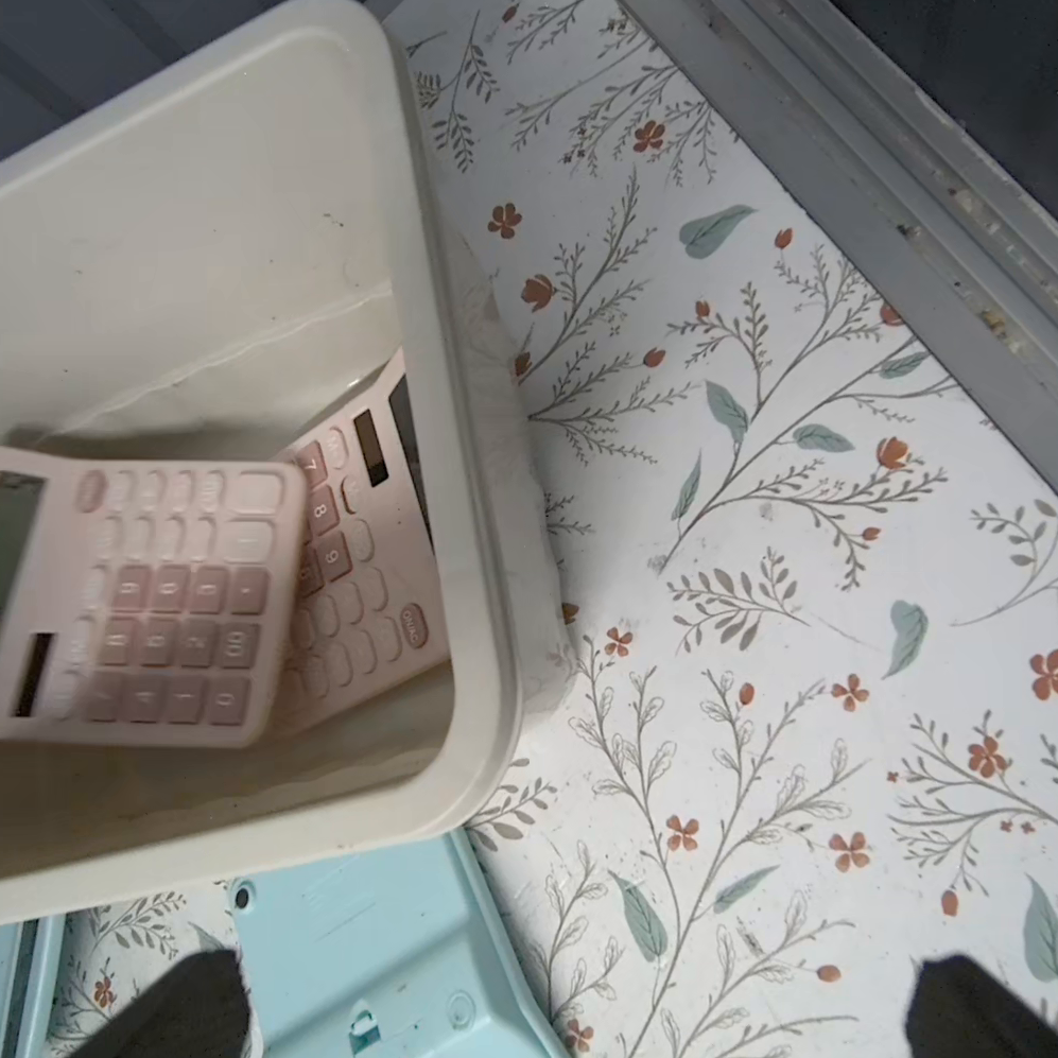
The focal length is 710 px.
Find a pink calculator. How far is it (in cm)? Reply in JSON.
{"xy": [101, 608], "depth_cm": 30.8}
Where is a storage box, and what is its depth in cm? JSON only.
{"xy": [158, 285], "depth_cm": 27.5}
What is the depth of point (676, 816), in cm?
29.2
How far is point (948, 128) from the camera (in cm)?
32.9
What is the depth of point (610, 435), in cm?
31.7
